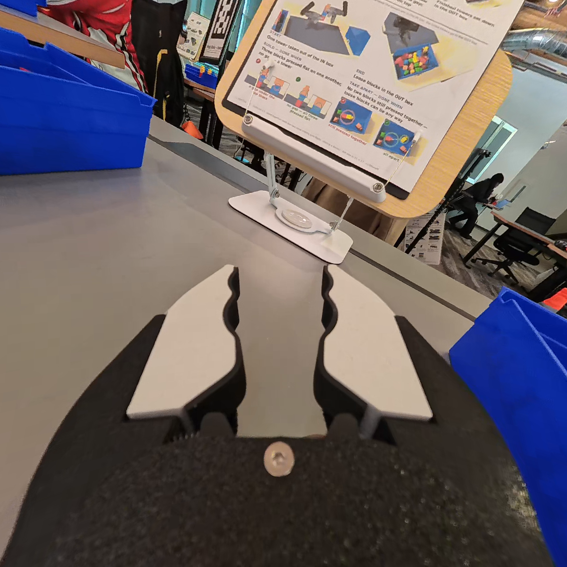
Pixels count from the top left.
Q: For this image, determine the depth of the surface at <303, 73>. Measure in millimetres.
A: 338 millimetres
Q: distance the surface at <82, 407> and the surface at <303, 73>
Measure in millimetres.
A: 424 millimetres
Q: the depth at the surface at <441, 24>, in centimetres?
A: 31.7 centimetres
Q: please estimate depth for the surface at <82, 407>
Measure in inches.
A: 2.4 inches
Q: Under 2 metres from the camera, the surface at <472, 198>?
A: no
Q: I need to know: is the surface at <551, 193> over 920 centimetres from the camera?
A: no
